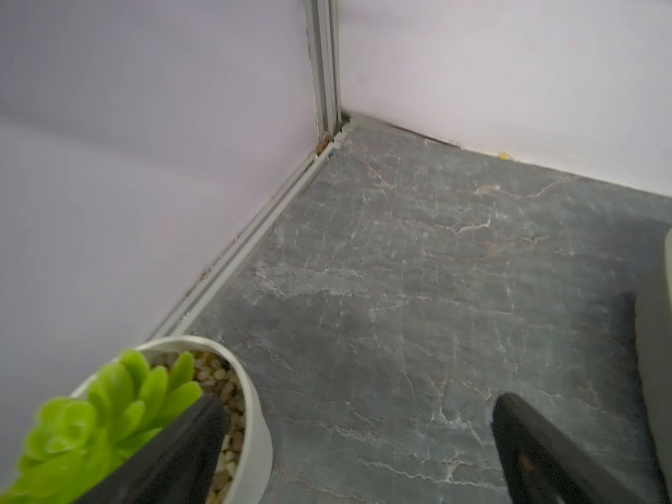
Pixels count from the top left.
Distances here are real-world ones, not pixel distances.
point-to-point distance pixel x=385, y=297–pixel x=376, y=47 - 30 centimeters
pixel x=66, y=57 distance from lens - 18 centimeters
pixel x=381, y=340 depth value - 23 centimeters
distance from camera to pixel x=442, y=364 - 22 centimeters
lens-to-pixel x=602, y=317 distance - 23 centimeters
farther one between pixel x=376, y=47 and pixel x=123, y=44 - pixel x=376, y=47
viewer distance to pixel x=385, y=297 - 26 centimeters
